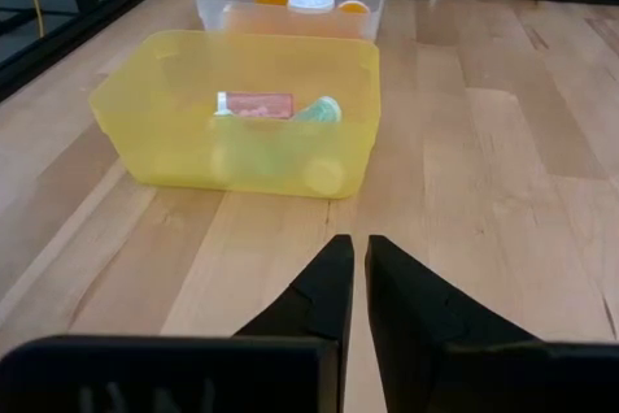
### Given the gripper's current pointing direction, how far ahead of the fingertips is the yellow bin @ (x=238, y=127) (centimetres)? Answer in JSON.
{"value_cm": 16.1}

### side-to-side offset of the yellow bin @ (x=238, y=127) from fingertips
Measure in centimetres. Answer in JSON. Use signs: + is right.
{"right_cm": -6.2}

